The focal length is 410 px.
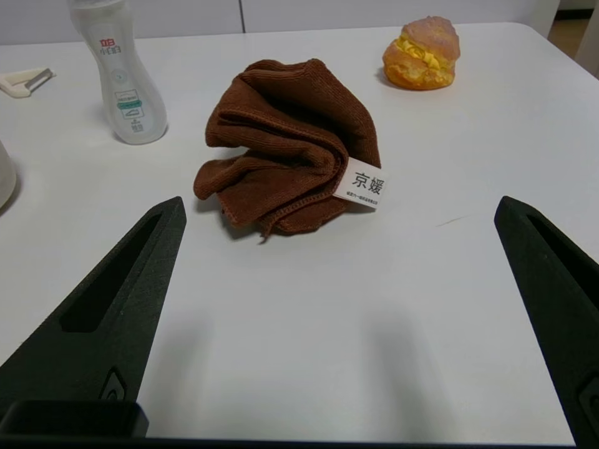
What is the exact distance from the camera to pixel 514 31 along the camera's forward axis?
1.780ft

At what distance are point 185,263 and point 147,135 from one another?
16.3 cm

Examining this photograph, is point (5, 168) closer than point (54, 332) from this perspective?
No

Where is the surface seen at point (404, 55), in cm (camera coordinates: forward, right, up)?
(40.1, 10.4, 16.7)

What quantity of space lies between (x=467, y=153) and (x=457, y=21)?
1.144ft

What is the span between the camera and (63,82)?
0.499m

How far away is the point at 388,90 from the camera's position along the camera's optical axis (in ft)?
1.401

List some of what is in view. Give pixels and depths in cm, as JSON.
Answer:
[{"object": "white label", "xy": [362, 183], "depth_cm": 26.4}, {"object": "towel", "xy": [288, 141], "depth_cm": 24.6}]

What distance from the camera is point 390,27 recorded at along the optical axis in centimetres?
58.3

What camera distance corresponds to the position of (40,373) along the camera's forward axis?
69mm

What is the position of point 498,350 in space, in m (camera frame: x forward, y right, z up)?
(0.195, 0.097, -0.061)

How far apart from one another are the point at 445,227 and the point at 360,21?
0.433 meters

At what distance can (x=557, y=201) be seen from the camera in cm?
27.9

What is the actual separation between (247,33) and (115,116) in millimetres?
330

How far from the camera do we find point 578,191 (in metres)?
0.286

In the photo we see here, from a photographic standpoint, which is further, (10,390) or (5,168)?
(5,168)

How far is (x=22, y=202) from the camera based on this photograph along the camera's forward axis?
1.006 feet

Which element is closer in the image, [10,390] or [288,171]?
[10,390]
